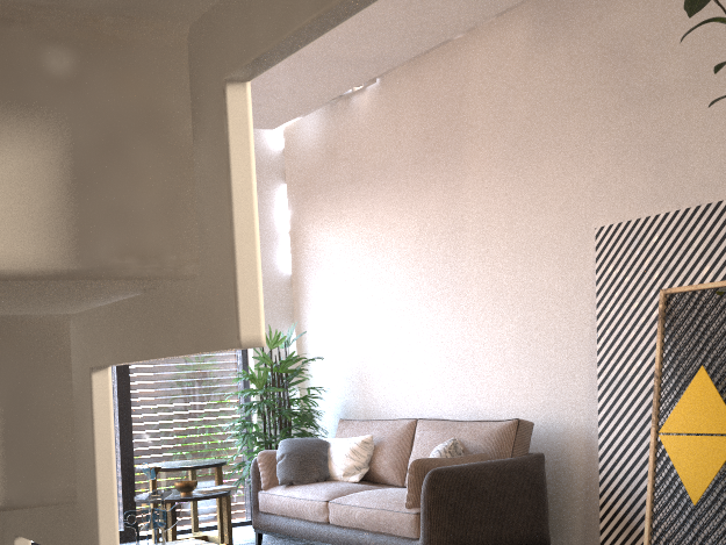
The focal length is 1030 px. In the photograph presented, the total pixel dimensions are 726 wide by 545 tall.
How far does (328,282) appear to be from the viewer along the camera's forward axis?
28.8 ft

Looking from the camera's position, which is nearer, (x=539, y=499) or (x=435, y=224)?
(x=539, y=499)

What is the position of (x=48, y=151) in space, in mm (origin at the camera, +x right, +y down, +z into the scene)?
(-196, -75, 632)

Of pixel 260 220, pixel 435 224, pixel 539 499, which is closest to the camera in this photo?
pixel 539 499

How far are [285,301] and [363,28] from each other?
10.9 feet

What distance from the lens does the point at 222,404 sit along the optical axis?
8974 mm

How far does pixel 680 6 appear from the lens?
570cm

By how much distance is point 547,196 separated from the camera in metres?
6.55

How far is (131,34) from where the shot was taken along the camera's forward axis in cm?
67

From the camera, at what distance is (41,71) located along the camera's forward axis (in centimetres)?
64

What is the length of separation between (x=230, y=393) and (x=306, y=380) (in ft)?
2.22

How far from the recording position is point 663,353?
223 inches

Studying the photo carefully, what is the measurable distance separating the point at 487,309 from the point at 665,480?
1851 mm

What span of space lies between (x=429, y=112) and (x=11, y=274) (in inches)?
279

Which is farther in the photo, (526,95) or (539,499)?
(526,95)

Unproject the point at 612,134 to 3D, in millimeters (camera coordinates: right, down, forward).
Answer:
(1446, -801, 6096)

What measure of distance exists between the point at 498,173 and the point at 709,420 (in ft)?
7.64

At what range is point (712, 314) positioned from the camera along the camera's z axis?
5.44 meters

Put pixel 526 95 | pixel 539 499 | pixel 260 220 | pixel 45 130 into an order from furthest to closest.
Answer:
pixel 260 220
pixel 526 95
pixel 539 499
pixel 45 130

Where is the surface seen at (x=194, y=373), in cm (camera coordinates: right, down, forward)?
(-147, 88, 887)

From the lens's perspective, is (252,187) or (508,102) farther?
(508,102)

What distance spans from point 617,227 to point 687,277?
59 cm

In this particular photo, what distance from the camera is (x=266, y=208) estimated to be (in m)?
9.25
